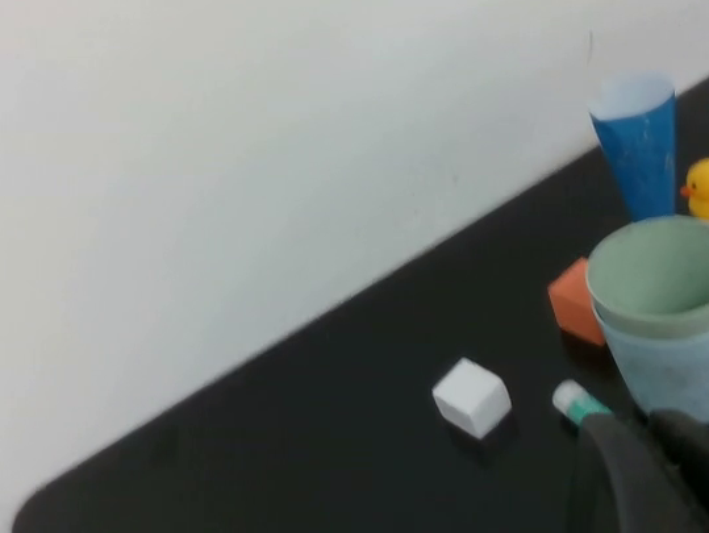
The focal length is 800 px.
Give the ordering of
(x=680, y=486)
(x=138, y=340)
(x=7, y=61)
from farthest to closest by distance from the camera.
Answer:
1. (x=138, y=340)
2. (x=7, y=61)
3. (x=680, y=486)

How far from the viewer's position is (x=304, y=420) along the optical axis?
23.56 inches

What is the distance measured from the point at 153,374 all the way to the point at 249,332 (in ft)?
0.28

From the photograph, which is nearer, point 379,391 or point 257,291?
point 379,391

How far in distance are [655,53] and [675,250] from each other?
1.141 feet

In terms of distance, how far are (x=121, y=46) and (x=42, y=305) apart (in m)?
0.20

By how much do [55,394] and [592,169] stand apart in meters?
0.49

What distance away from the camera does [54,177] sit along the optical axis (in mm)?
547

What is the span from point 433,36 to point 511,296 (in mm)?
211

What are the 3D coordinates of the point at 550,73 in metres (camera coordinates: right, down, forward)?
(0.167, -0.166, 0.693)

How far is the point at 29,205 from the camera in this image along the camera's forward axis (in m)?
0.55

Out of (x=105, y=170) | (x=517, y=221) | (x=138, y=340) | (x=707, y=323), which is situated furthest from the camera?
(x=517, y=221)

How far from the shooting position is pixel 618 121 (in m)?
0.52

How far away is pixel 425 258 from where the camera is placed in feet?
2.31

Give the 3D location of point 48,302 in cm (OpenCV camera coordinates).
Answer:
(-22.5, 2.6, 58.4)

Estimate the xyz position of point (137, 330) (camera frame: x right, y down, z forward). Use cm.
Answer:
(-17.1, 5.1, 62.6)

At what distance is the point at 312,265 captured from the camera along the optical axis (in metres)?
0.67

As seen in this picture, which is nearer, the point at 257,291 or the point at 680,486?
the point at 680,486

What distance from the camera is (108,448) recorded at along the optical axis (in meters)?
0.66

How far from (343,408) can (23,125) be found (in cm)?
29.6

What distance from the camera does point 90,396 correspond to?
2.081 feet

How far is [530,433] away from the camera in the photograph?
512 millimetres

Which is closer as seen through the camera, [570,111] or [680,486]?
[680,486]
